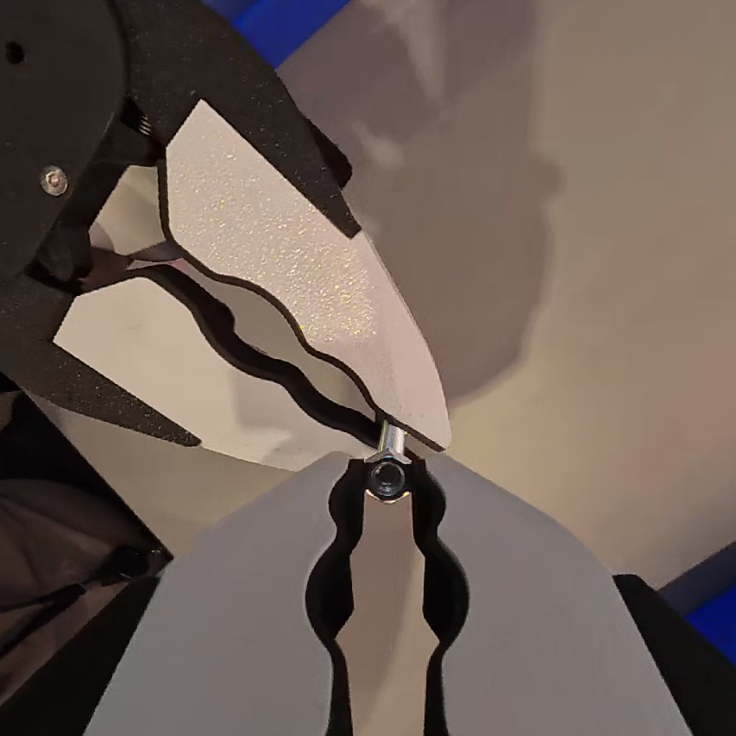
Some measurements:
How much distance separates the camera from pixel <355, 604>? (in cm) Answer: 50.0 centimetres
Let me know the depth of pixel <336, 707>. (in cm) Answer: 7.2 centimetres
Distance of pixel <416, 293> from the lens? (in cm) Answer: 45.9 centimetres
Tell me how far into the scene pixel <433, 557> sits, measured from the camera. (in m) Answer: 0.097 metres
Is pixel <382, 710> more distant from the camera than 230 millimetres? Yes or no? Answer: Yes
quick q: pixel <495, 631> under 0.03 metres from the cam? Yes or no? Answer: No
